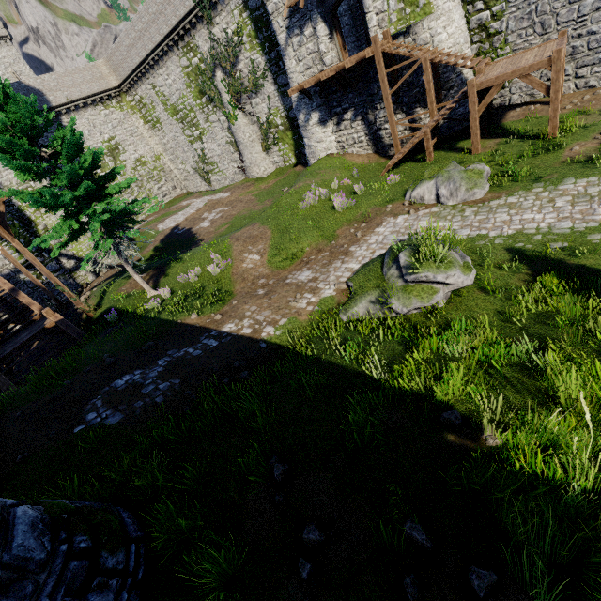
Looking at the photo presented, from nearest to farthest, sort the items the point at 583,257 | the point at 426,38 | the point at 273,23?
the point at 583,257
the point at 426,38
the point at 273,23

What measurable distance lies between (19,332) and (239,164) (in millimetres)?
25934

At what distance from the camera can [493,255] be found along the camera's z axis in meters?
9.44

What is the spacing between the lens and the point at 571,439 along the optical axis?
168 inches

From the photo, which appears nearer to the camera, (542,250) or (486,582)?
(486,582)

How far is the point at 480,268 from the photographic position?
9.25m

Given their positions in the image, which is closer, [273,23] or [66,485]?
[66,485]

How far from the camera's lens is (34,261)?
14477 millimetres

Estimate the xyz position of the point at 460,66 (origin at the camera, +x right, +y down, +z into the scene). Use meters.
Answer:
(7.95, -11.63, 14.91)

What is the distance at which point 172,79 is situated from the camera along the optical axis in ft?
101

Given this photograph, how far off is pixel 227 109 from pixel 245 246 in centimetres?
1987

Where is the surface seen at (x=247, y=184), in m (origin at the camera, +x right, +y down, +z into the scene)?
(-5.42, -11.85, 30.70)

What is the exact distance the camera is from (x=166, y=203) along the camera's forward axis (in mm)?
38938

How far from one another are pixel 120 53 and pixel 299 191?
28.8 m

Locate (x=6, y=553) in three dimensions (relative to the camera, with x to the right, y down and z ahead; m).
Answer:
(-3.37, 2.90, 3.44)

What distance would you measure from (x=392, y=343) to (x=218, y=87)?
3077cm

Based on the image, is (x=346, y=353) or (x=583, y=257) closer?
(x=346, y=353)

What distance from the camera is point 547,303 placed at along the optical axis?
7074 mm

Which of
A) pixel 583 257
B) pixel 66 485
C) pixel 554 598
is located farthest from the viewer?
pixel 583 257

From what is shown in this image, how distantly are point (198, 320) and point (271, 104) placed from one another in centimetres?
2326

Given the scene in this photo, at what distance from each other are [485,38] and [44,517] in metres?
25.7

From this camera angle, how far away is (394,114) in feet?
62.7

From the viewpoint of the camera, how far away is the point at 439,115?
15602mm
